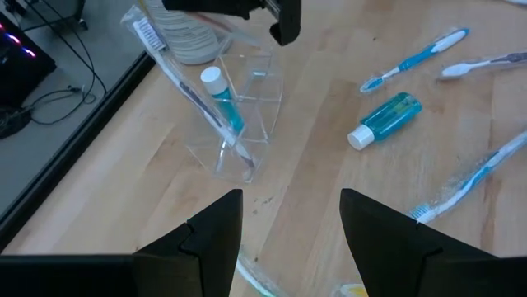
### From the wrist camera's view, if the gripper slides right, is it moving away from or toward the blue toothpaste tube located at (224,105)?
away from

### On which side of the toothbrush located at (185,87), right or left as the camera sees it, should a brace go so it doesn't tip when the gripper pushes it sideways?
left

